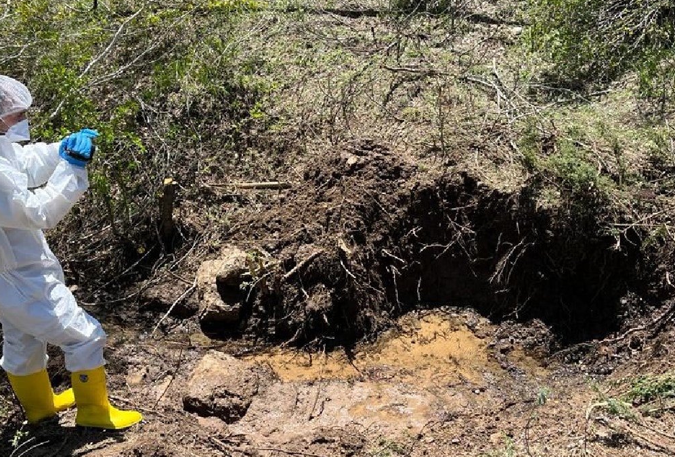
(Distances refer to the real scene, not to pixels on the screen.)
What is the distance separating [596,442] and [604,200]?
1.71 meters

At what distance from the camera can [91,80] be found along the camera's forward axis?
5154mm

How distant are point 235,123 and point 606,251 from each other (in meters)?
2.77

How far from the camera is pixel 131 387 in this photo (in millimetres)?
3817

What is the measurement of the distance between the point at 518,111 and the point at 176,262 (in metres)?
2.55

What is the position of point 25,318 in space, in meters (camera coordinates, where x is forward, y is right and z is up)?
(3.11, -1.31, -0.38)

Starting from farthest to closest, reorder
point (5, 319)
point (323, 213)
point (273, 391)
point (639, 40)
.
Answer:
point (639, 40), point (323, 213), point (273, 391), point (5, 319)

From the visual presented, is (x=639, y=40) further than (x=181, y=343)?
Yes

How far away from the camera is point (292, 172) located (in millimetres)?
5071

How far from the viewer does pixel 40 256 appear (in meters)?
3.15

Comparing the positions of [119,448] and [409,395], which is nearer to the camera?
[119,448]

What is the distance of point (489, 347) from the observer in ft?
14.8

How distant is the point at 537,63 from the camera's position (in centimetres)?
574

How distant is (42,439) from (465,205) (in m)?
2.78

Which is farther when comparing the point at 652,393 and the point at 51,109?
the point at 51,109

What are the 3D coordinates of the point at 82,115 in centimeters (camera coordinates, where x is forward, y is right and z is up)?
(444, -152, 68)

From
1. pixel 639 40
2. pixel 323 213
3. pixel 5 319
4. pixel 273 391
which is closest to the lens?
pixel 5 319

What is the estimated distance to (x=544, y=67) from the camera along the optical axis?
570cm

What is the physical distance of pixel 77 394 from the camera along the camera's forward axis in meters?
3.34

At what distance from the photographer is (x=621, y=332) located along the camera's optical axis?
169 inches

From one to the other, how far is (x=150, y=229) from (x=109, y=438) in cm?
180

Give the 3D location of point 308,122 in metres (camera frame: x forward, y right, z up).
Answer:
(5.39, -0.21, 0.77)

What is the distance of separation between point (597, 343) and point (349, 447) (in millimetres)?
1755
